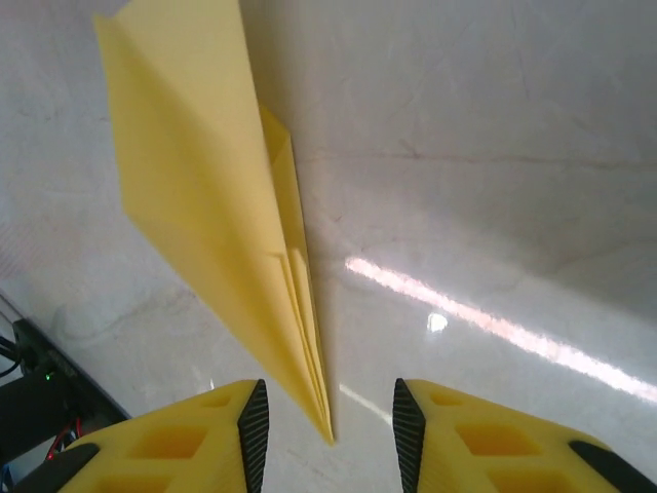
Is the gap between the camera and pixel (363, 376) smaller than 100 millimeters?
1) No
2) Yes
1) No
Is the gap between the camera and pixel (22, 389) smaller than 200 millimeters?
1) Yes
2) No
2) No
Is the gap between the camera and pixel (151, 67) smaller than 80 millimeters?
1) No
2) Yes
1) No
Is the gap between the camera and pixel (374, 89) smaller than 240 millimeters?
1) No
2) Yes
2) Yes
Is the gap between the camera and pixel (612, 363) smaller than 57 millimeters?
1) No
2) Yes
1) No
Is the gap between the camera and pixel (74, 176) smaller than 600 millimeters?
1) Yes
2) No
1) Yes
